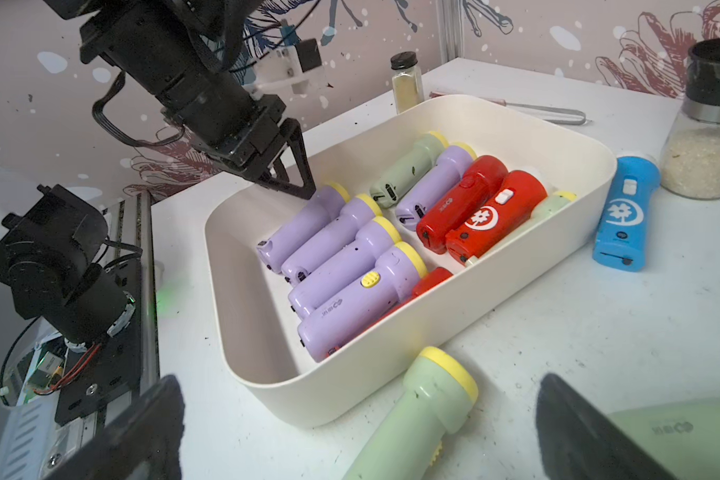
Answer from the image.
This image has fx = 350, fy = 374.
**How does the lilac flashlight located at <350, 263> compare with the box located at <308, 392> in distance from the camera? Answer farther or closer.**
Farther.

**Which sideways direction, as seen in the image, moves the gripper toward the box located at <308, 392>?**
Left.

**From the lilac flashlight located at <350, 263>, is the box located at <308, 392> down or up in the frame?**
Down.

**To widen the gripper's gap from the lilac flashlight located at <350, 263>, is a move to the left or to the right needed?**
Right.

